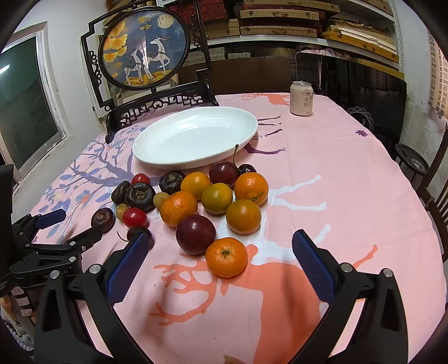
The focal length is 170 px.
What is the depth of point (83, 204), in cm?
25.3
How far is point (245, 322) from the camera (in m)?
0.109
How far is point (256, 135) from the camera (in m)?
0.335
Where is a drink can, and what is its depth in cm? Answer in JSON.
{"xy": [301, 98], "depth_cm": 37.1}
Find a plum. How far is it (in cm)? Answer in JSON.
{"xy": [196, 233], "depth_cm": 15.4}
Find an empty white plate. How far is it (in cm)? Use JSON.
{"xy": [196, 137], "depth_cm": 35.6}
